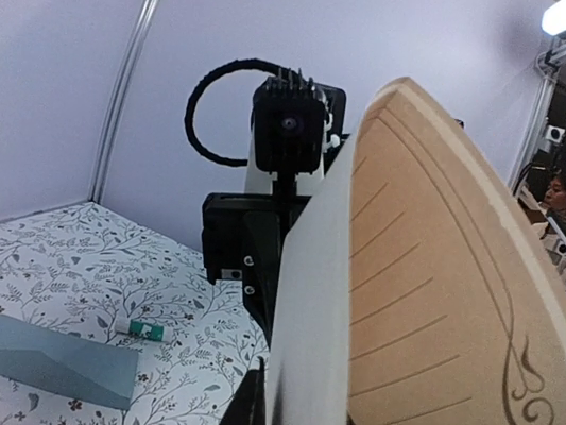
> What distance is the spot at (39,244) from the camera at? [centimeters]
Approximately 59.8 cm
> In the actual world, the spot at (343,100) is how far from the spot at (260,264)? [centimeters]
Approximately 17.4 cm
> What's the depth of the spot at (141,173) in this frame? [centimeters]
Approximately 92.9 cm
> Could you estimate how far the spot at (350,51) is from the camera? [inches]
Approximately 30.4 in
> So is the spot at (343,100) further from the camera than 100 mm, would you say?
Yes
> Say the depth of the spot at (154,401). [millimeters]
Approximately 387 mm
